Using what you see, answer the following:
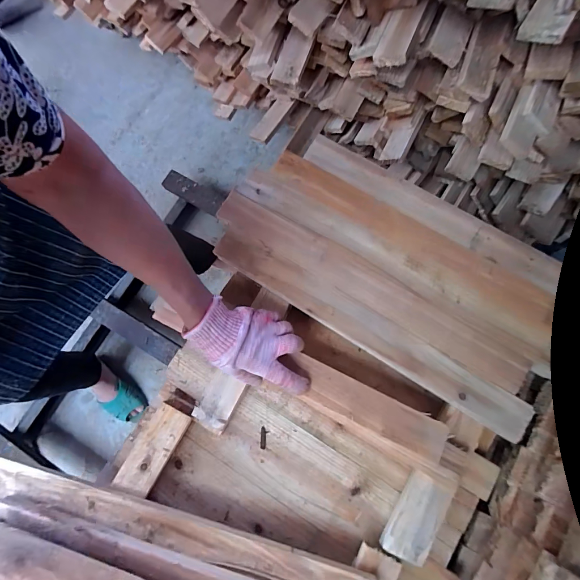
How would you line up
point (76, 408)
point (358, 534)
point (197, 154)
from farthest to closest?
1. point (197, 154)
2. point (76, 408)
3. point (358, 534)

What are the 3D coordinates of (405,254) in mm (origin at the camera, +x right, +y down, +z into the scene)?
(174, -54, 492)

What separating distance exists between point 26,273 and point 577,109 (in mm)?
889

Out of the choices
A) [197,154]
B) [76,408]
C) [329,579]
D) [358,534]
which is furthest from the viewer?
[197,154]

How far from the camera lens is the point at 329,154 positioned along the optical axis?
1.749 feet

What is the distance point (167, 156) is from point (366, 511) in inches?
47.20

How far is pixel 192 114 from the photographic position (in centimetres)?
118.7

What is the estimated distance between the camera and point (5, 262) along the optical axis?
0.470 m

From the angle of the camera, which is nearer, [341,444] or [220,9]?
[341,444]

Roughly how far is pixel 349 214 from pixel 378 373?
0.251 meters

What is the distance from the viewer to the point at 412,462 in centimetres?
45.1

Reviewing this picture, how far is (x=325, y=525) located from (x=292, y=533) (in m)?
0.049

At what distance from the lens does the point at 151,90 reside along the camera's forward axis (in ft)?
4.017

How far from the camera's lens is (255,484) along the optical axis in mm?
492

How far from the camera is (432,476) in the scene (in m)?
0.439

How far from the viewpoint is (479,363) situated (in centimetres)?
46.0

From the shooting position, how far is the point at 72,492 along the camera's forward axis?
457 mm

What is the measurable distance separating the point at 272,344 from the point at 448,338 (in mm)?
252

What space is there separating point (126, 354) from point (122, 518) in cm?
66.8

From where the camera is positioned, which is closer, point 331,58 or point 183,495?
point 183,495

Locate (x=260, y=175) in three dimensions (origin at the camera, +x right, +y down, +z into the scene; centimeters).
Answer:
(-4.7, -18.5, 53.1)

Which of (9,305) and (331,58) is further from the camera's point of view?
(331,58)

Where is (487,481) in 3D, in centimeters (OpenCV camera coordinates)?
(28.5, 27.6, 47.2)
